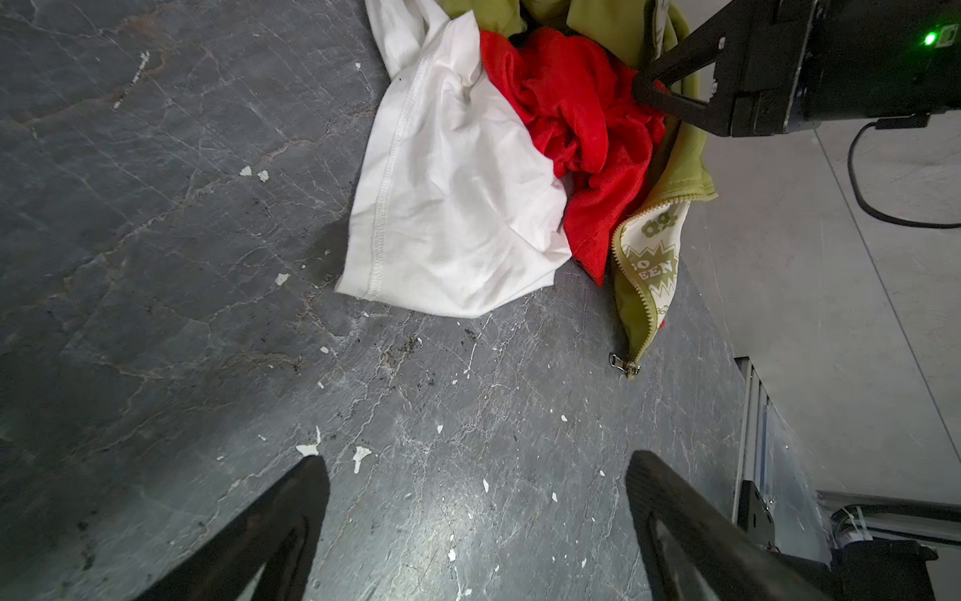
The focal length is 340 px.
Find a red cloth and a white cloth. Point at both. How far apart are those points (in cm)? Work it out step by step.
Red cloth: at (562, 82), depth ≈ 23.6 cm
White cloth: at (458, 241), depth ≈ 21.7 cm
Difference across the image ≈ 12.8 cm
Depth difference = 23.6 - 21.7 = 1.9 cm
Total distance = sqrt(difference across the image^2 + depth difference^2) = sqrt(12.8^2 + 1.9^2) = 12.9 cm
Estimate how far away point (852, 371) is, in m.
0.496
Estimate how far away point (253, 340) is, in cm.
15.1
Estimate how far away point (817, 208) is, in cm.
44.3
